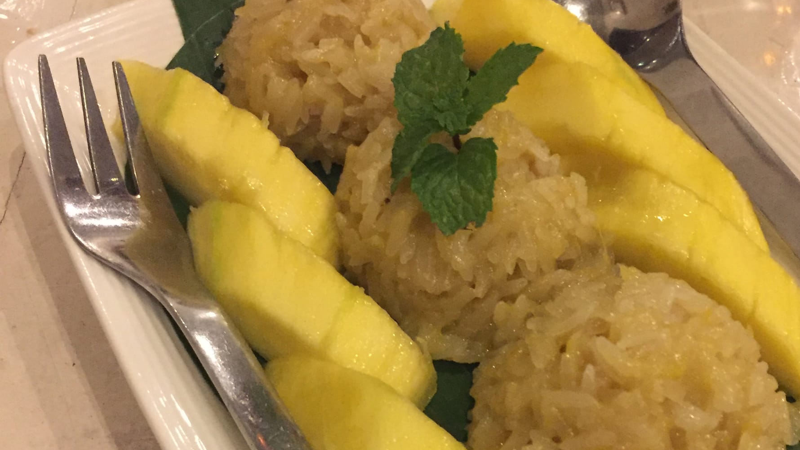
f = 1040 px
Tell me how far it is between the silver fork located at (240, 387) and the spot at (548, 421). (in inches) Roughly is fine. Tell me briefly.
2 inches
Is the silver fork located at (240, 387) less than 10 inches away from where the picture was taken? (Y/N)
Y.
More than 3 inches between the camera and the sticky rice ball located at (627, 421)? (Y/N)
Y.
